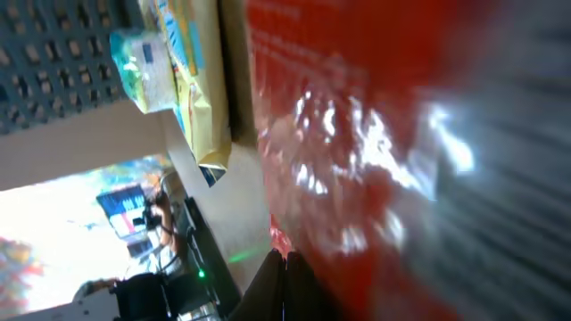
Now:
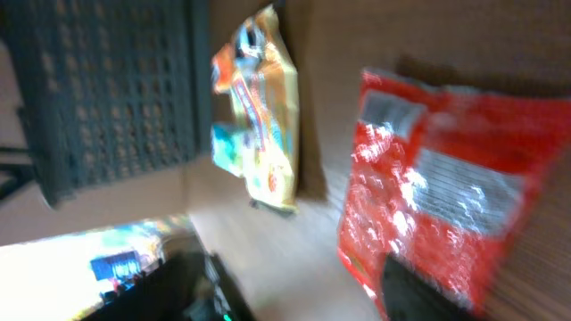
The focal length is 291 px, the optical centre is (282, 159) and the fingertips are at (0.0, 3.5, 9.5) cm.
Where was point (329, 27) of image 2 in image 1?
out of view
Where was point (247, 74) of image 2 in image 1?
out of view
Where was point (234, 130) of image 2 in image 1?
[125, 37]
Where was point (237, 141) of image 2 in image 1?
[130, 55]
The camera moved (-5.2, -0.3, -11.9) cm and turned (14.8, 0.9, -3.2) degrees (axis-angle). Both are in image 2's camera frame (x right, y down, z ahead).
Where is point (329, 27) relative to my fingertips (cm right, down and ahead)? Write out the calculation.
Match in image 1: out of view, so can't triangulate
Estimated depth: about 23.4 cm
Right of the camera: about 3.8 cm
Down from the camera: about -10.8 cm
Offset = (right, down, depth) - fingertips = (3.8, -10.8, 23.4) - (0.0, 3.5, 9.5) = (3.8, -14.3, 13.9) cm
Between the fingers? no
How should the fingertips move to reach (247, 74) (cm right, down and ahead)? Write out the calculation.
Match in image 1: out of view, so can't triangulate
Estimated depth: about 29.2 cm
Right of the camera = (x - centre x) * depth / focal length = (247 - 282) * 29.2 / 291 = -3.5 cm
Down from the camera = (y - centre y) * depth / focal length = (74 - 159) * 29.2 / 291 = -8.5 cm
Offset = (right, down, depth) - fingertips = (-3.5, -8.5, 29.2) - (0.0, 3.5, 9.5) = (-3.5, -12.0, 19.7) cm
Between the fingers? no
